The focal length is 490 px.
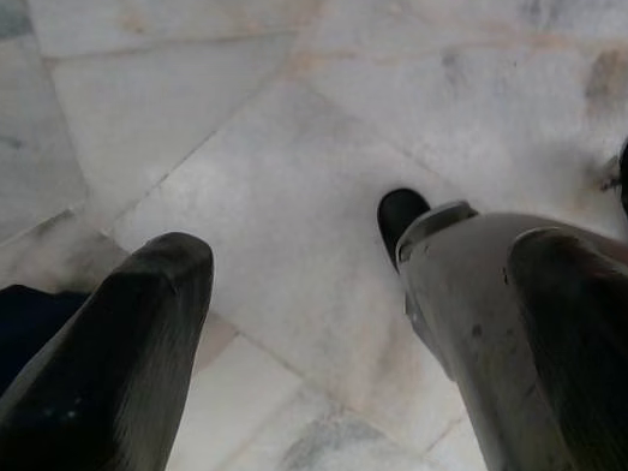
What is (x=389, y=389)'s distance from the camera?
63.3cm

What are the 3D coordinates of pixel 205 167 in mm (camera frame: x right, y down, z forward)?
(-136, -86, 623)

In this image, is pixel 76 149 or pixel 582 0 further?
pixel 76 149

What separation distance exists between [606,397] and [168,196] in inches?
24.19

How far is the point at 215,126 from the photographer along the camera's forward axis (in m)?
0.61

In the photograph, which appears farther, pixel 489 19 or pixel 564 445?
pixel 489 19

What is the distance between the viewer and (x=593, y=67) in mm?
560

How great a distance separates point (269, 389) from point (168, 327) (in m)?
0.61

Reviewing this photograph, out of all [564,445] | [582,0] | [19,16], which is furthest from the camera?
[19,16]

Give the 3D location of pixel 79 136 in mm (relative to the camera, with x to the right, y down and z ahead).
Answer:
(-301, -128, 635)

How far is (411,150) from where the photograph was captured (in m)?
0.59

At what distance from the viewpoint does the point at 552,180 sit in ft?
1.91

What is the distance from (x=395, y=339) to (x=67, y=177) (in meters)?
0.47

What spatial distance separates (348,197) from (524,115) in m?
0.23

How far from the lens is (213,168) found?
0.62 metres

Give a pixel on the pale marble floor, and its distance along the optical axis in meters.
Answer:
[240,119], 0.611 meters

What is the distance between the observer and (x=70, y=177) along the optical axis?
2.112 ft

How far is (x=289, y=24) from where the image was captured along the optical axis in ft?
1.93
